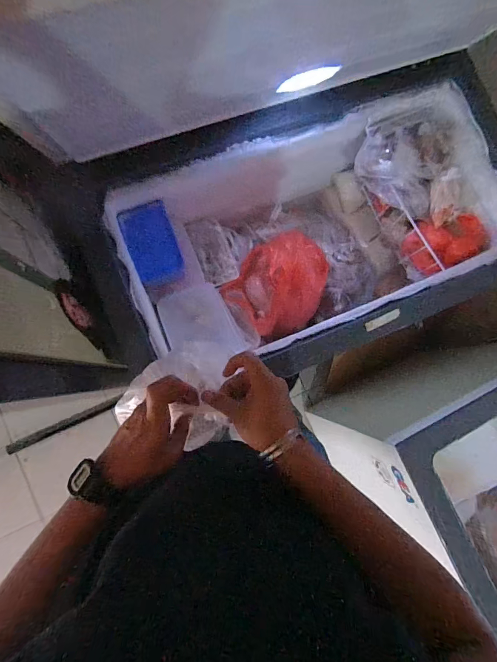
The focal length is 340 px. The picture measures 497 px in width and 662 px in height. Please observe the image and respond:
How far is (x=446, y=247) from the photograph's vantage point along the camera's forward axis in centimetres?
89.9

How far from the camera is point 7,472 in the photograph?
4.468 feet

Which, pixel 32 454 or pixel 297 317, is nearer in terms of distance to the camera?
pixel 297 317

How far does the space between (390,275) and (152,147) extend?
816 mm

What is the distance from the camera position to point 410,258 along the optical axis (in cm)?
95.3

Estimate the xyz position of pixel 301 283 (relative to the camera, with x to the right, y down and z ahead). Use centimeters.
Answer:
(15.3, -13.7, 98.3)

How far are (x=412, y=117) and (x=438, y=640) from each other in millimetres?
1006

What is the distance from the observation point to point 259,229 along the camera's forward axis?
1.118 metres

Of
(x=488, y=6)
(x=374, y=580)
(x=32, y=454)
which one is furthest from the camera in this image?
(x=32, y=454)

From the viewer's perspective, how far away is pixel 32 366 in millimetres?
526

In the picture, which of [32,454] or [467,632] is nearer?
[467,632]

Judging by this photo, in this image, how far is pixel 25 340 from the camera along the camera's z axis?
493 millimetres

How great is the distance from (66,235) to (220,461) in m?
0.537

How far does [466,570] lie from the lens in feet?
2.301

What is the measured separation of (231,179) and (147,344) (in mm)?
584

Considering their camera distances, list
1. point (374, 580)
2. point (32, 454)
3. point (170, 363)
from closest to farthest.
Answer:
1. point (374, 580)
2. point (170, 363)
3. point (32, 454)

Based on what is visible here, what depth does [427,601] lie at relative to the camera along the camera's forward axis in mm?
356

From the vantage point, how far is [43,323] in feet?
1.694

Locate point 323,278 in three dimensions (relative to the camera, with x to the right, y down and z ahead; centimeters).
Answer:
(21.9, -15.4, 99.9)

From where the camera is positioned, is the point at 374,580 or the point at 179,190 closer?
the point at 374,580

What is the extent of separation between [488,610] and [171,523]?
68.2 centimetres

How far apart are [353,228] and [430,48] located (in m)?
0.484

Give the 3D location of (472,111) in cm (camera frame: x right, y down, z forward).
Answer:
(56.2, -54.9, 85.3)
